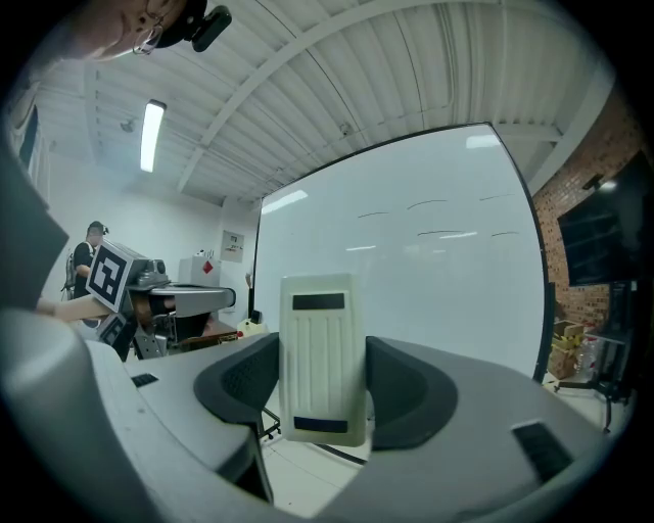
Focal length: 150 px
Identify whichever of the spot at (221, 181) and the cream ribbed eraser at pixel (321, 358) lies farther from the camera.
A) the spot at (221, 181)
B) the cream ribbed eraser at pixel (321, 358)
A
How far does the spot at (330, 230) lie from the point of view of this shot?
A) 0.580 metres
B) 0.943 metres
A
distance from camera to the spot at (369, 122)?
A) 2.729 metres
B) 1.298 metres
B
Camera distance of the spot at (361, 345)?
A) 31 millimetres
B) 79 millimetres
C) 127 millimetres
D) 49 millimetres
B
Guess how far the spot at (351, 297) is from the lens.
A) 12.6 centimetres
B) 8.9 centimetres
B
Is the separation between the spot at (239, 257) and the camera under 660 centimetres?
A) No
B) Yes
B
